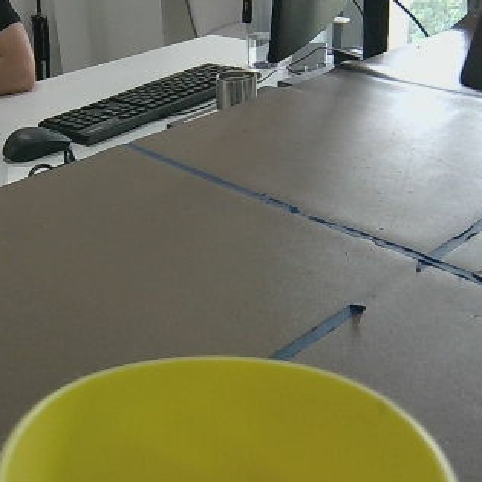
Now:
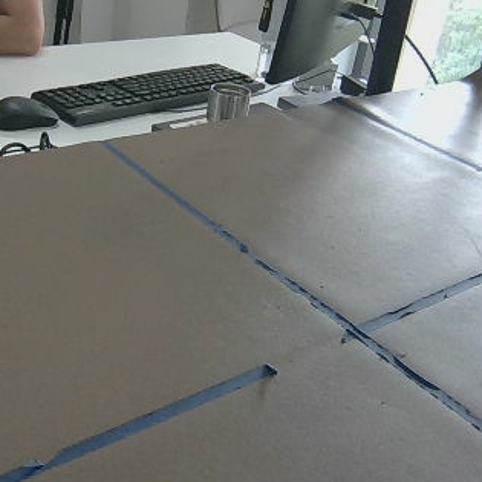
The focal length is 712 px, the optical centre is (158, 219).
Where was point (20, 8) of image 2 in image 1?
[8, 47]
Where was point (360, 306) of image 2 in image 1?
[424, 237]
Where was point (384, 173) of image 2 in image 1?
[407, 120]
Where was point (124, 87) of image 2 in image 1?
[126, 101]
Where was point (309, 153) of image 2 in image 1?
[329, 117]
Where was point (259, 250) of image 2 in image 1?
[309, 208]
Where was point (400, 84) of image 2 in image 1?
[393, 44]
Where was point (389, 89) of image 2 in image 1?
[385, 49]
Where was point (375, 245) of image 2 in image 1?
[420, 183]
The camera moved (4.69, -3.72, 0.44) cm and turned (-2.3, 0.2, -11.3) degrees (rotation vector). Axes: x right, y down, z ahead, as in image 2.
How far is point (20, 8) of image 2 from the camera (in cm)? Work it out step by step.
In image 1: (8, 47)
Lens distortion: small
Without the rotation = (8, 47) rotated by (2.3, -0.2, 11.3) degrees = (44, -10)
Shift in x = 44 - 20 = 24 px
Pixels from centre = 44 - 158 = -114 px
Depth = (focal length × move right - pixels from centre × move ahead) / shift = (712 × 4.69 - (-114) × 0.44) / 24 = (3339.28 - (-50.16)) / 24 = 3389.44 / 24 = 141.2 cm
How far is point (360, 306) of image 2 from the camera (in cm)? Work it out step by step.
In image 1: (424, 237)
Lens distortion: small
Without the rotation = (424, 237) rotated by (2.3, -0.2, 11.3) degrees = (415, 260)
Shift in x = 415 - 360 = 55 px
Pixels from centre = 415 - 158 = 257 px
Depth = (focal length × move right - pixels from centre × move ahead) / shift = (712 × 4.69 - 257 × 0.44) / 55 = (3339.28 - 113.08) / 55 = 3226.2 / 55 = 58.7 cm
